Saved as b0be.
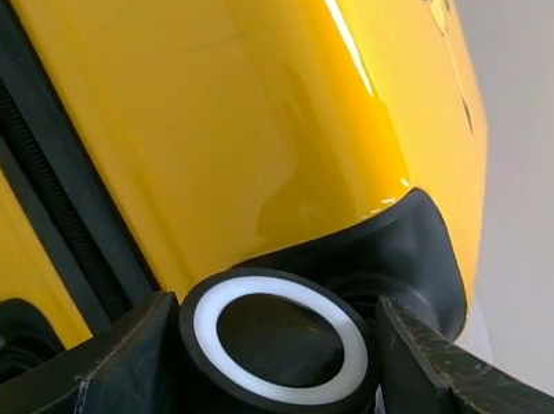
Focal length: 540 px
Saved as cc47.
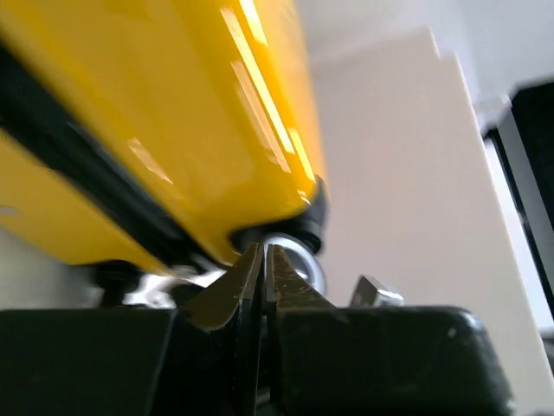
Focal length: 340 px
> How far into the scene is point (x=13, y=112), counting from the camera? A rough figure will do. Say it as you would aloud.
Sixteen centimetres
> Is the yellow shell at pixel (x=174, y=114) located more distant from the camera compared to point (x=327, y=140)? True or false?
False
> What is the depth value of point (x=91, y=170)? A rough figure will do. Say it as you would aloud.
Eighteen centimetres
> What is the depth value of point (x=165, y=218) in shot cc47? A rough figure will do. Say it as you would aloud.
Twenty-two centimetres
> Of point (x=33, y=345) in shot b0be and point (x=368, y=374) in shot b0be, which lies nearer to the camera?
Point (x=368, y=374) in shot b0be
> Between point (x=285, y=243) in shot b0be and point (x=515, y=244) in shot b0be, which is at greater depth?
Point (x=515, y=244) in shot b0be
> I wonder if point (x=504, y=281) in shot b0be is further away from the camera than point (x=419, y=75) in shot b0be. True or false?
True
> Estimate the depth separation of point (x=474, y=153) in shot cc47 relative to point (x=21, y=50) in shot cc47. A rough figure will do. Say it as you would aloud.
Fifty-six centimetres
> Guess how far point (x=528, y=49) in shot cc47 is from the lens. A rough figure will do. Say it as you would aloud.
Ninety-four centimetres
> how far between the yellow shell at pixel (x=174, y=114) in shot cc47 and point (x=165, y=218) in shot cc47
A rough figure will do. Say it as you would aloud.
Eight centimetres
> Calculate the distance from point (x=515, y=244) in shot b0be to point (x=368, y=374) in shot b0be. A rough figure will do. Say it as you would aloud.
Sixty-four centimetres
